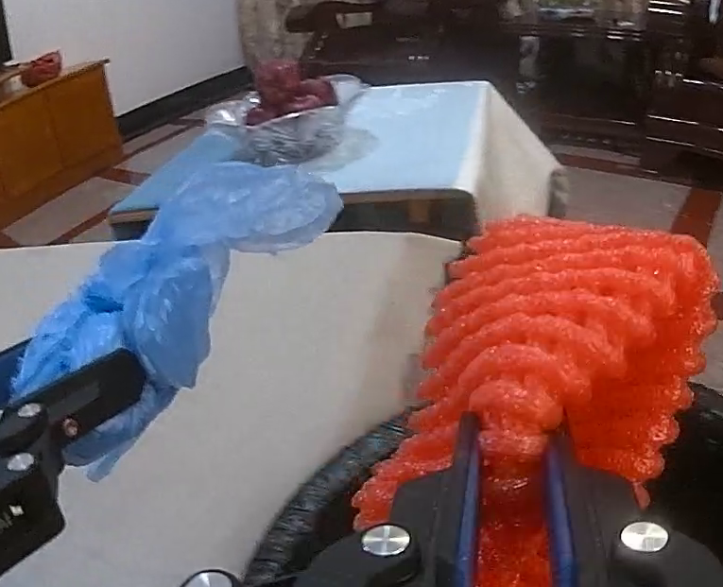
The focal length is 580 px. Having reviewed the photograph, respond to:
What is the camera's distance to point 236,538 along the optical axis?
0.331 meters

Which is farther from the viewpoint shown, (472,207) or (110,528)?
(472,207)

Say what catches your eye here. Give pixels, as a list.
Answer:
- orange foam fruit net (568, 326)

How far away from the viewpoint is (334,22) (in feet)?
8.561

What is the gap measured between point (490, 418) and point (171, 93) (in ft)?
13.304

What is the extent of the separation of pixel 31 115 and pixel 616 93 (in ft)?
9.372

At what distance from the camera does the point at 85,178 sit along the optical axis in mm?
2975

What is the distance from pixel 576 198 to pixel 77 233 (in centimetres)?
199.0

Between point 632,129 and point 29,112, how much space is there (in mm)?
2891

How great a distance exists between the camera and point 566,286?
0.126 m

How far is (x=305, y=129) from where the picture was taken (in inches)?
32.56

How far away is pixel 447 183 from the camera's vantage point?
2.366 feet

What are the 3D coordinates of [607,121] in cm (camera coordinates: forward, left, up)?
(200.7, -91.6, 66.7)

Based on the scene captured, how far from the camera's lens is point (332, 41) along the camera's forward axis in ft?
8.663

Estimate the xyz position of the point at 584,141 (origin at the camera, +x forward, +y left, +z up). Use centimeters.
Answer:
(215.5, -87.8, 61.9)

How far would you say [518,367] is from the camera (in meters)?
0.114

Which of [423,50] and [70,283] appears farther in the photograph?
[423,50]

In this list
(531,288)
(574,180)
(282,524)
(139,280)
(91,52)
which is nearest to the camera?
(531,288)
